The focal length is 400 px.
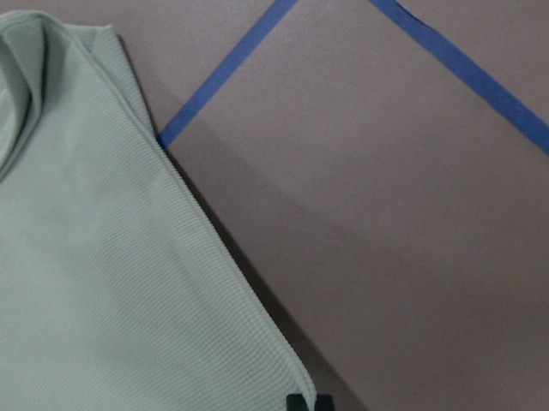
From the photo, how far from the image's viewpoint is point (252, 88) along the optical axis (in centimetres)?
22.4

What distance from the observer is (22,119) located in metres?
0.260

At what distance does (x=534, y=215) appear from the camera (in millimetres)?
183

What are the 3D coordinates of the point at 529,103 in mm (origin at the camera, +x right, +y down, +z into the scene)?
(119, -47, 185)

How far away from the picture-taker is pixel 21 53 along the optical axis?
0.807ft

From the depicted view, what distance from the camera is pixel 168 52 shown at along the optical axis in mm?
240

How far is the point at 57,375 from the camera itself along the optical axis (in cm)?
24.9

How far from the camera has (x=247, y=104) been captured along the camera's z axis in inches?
8.85

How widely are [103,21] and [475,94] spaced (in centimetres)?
22.6

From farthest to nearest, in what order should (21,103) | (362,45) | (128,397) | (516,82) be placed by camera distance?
(21,103), (128,397), (362,45), (516,82)

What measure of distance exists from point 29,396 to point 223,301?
0.163 meters

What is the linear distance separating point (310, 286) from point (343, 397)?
0.193 feet

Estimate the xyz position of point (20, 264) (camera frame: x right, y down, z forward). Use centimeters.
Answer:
(-17.0, 4.0, 26.4)

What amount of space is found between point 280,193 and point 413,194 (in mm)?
69

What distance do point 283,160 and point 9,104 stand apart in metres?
0.190

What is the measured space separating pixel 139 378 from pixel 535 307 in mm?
209

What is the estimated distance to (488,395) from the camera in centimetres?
18.7

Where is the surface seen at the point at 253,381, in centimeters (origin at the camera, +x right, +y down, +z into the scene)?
(-1.0, 8.4, 18.7)

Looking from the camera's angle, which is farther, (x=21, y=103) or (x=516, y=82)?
(x=21, y=103)

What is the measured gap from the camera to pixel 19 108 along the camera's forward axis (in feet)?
0.844

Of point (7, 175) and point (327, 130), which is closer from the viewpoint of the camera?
point (327, 130)

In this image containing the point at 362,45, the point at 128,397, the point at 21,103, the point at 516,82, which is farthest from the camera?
the point at 21,103

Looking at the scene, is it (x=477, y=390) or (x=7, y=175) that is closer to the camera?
(x=477, y=390)
